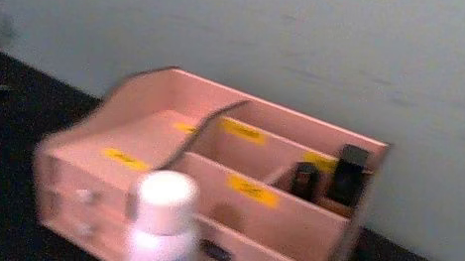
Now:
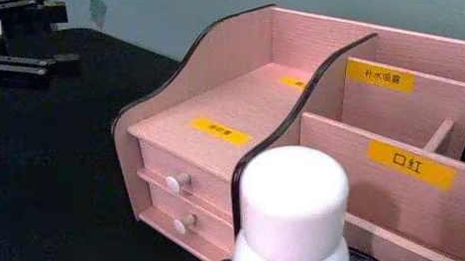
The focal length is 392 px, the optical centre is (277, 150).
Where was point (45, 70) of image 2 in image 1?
out of view
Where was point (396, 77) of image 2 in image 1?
[253, 134]
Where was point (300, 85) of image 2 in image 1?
[190, 131]
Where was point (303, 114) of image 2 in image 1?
[187, 153]
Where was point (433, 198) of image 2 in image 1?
[265, 214]
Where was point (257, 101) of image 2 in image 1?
[154, 139]
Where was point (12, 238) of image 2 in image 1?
out of view
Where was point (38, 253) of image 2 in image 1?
out of view
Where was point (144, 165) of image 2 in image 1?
[58, 180]
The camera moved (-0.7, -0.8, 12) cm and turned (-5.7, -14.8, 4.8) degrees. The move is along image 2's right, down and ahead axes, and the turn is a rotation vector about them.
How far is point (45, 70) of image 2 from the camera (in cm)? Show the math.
Same point in image 1: out of view, so can't triangulate
Depth ≈ 29.8 cm
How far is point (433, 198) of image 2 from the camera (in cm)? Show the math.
Same point in image 1: (265, 214)
Lens distortion: small
Corrected for the turn = (265, 214) rotated by (5.7, 14.8, -4.8) degrees = (371, 172)
Disparity in x = 371 − 433 = -62 px
Pixels from centre = 371 − 277 = 94 px
Depth = (focal length × move right − pixels from centre × move ahead) / disparity = (392 × (-0.7) − 94 × 12) / (-62) = (-274.4 − 1128) / (-62) = -1402.4 / (-62) = 22.6 cm
